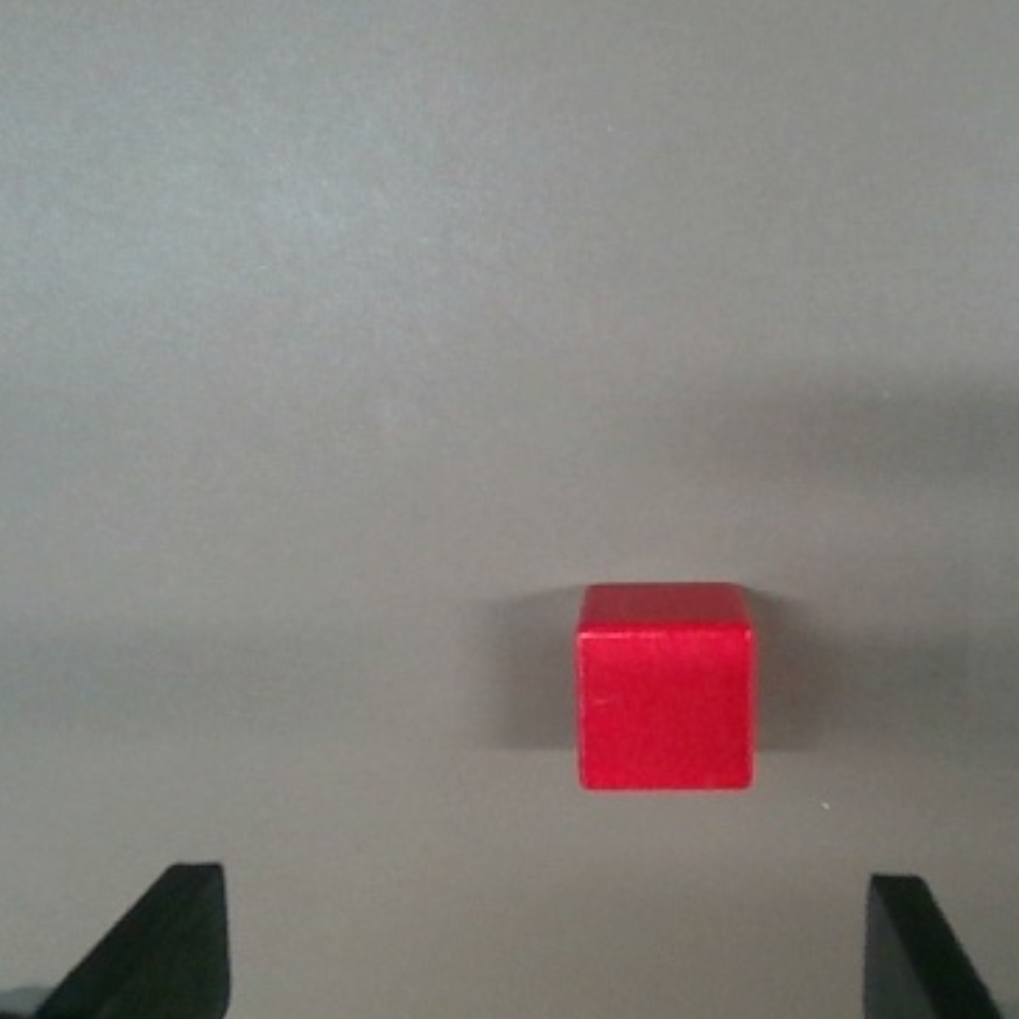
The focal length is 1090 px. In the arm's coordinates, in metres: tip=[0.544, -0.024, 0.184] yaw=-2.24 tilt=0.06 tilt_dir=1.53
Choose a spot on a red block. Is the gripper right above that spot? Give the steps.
Red block: pixel (667, 650)
Where the gripper would land: (604, 689)
Offset right in the image ≈ 0.018 m
Offset up in the image ≈ 0.011 m
Image right, in the arm's axes = (cos(yaw), sin(yaw)) = (cos(-2.24), sin(-2.24)) = (-0.620, -0.784)
Image up, in the arm's axes = (-sin(yaw), cos(yaw)) = (0.784, -0.620)
Move = offset right × image right + offset up × image up = 0.018 × (-0.620, -0.784) + 0.011 × (0.784, -0.620) = (-0.003, -0.021) m
New position = tip + move = (0.544, -0.024) + (-0.003, -0.021) = (0.541, -0.045) m
Length of the move = √((-0.003)² + (-0.021)²) = 0.021 m
Lined up (within 0.02 m)? 0.021 ≥ 0.02, so no
